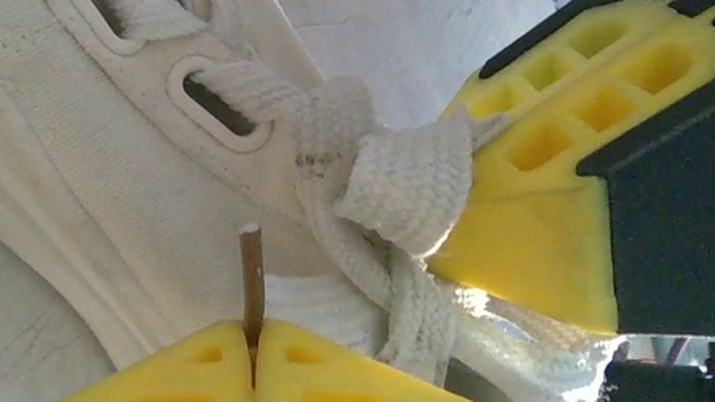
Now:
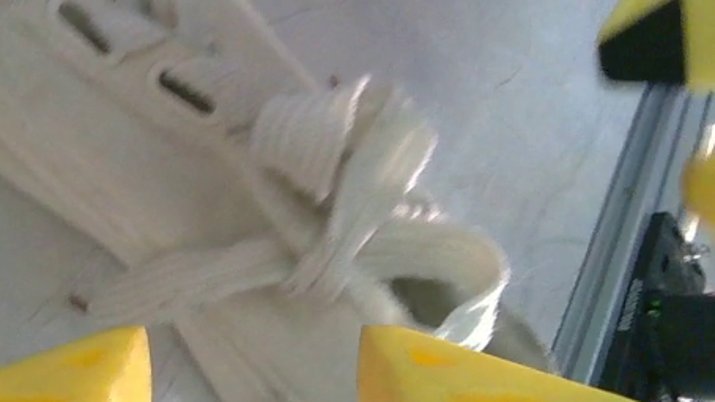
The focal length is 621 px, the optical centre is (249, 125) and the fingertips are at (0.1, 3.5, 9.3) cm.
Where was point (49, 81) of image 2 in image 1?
[44, 56]
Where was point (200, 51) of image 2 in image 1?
[241, 54]
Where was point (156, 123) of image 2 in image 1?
[175, 139]
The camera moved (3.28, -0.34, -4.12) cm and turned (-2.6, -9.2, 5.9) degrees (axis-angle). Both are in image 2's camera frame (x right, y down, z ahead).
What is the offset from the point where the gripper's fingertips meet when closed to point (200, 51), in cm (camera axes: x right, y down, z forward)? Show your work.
Match in image 1: (241, 54)
Lens distortion: small
With the camera's turn undone = (241, 54) rotated by (2.6, 9.2, -5.9) degrees = (333, 20)
Disparity in x = 333 - 200 = 133 px
Pixels from centre = 333 - 249 = 84 px
Depth = (focal length * move right - pixels from centre * move ahead) / disparity = (621 * 3.28 - 84 * (-4.12)) / 133 = (2036.88 - (-346.08)) / 133 = 2382.96 / 133 = 17.9 cm
Right of the camera = (x - centre x) * depth / focal length = (200 - 249) * 17.9 / 621 = -1.4 cm
Down from the camera = (y - centre y) * depth / focal length = (51 - 125) * 17.9 / 621 = -2.1 cm
Offset = (right, down, depth) - fingertips = (-1.4, -2.1, 17.9) - (0.1, 3.5, 9.3) = (-1.5, -5.6, 8.6) cm
Between the fingers? no
